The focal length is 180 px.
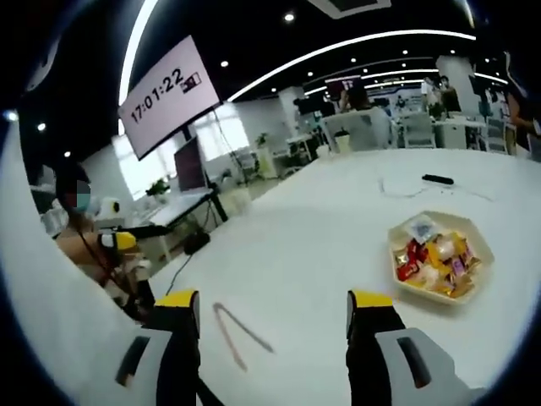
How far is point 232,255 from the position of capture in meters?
0.431

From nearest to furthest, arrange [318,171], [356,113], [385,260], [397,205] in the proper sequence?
[385,260] → [397,205] → [318,171] → [356,113]

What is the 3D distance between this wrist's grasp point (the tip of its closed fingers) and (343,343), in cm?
13.7

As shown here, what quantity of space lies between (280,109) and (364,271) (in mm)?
5967

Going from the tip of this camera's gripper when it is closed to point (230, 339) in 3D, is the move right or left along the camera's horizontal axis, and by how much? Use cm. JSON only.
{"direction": "left", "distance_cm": 7.6}

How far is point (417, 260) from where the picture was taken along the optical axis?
0.201 metres

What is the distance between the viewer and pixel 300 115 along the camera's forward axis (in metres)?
3.710

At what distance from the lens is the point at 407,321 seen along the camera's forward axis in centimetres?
14.4

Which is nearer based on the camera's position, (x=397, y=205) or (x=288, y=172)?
(x=397, y=205)

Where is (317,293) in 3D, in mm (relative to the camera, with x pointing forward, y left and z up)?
(251, -69, -132)

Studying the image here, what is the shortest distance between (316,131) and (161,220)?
3.706 metres

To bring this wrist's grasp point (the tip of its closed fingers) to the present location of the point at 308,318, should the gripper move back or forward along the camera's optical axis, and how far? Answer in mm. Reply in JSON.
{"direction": "forward", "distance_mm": 88}

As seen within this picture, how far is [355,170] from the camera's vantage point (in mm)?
695

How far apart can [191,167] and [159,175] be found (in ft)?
11.933

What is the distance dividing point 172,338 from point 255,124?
5.529 metres

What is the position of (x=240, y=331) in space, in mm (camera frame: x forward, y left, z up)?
(224, 50, -187)

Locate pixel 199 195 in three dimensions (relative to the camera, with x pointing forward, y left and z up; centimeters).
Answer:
(72.0, 31.8, 5.8)

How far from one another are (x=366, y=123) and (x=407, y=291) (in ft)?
4.116

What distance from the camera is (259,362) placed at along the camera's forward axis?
169 mm

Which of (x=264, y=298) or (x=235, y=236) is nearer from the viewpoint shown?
(x=264, y=298)

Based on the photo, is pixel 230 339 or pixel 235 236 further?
pixel 235 236

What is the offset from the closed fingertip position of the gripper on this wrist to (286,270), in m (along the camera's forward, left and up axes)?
(0.197, -0.014, -0.060)

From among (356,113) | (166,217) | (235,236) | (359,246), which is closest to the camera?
(359,246)

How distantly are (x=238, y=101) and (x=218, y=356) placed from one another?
5716mm

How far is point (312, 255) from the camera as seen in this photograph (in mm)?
337

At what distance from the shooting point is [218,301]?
0.297 m

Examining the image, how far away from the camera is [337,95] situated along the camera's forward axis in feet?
7.151
